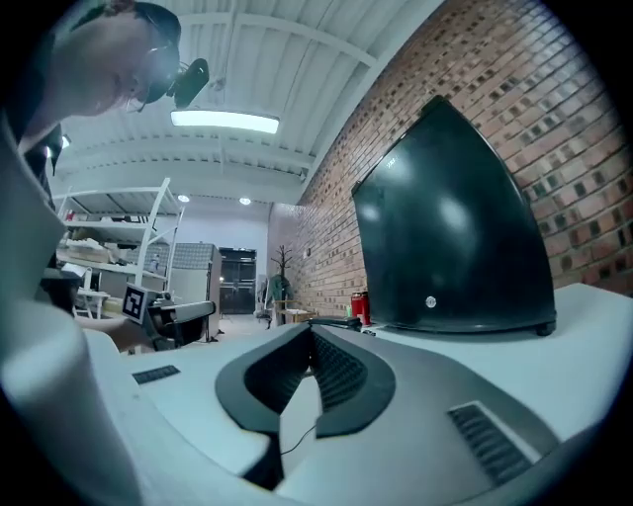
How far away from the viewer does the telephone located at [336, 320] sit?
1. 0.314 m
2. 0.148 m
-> 1. 0.314 m
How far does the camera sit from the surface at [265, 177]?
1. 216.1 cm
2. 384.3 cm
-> 1. 216.1 cm
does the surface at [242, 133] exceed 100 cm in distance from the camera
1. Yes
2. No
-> 1. Yes
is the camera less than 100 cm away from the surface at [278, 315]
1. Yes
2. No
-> 2. No
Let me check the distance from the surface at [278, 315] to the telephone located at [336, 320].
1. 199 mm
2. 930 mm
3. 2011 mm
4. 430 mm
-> 3. 2011 mm
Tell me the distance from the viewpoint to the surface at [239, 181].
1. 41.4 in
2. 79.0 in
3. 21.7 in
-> 2. 79.0 in
